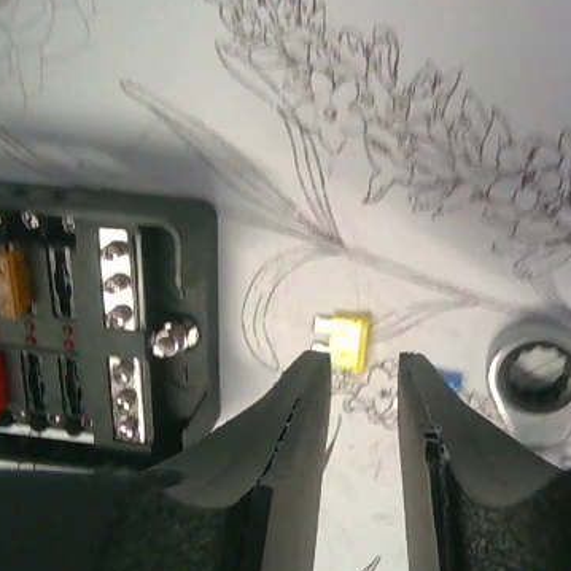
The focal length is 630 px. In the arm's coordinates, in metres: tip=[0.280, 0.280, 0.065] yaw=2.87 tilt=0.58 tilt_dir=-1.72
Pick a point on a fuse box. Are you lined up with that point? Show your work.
Fuse box: at (83, 317)
Going straight down, the gripper lands at: (370, 292)
Error right in the image ≈ -0.085 m
Error up in the image ≈ -0.002 m
Image right, in the arm's axes = (cos(yaw), sin(yaw)) = (cos(2.87), sin(2.87)) = (-0.963, 0.268)
Image up, in the arm's axes = (-sin(yaw), cos(yaw)) = (-0.268, -0.963)
Move = error right × image right + error up × image up = -0.085 × (-0.963, 0.268) + (-0.002) × (-0.268, -0.963) = (0.082, -0.021) m
Target = tip + move = (0.280, 0.280) + (0.082, -0.021) = (0.362, 0.259) m
Distance to move = √(0.082² + (-0.021)²) = 0.085 m
Lined up (within 0.02 m)? 0.085 ≥ 0.02, so no
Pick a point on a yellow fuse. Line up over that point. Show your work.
Yellow fuse: at (344, 330)
Going straight down, the gripper lands at: (370, 292)
Error right in the image ≈ -0.009 m
Error up in the image ≈ -0.014 m
Image right, in the arm's axes = (cos(yaw), sin(yaw)) = (cos(2.87), sin(2.87)) = (-0.963, 0.268)
Image up, in the arm's axes = (-sin(yaw), cos(yaw)) = (-0.268, -0.963)
Move = error right × image right + error up × image up = -0.009 × (-0.963, 0.268) + (-0.014) × (-0.268, -0.963) = (0.012, 0.011) m
Target = tip + move = (0.280, 0.280) + (0.012, 0.011) = (0.292, 0.291) m
Distance to move = √(0.012² + 0.011²) = 0.016 m
Lined up before moving (within 0.02 m)? 0.016 < 0.02, so yes
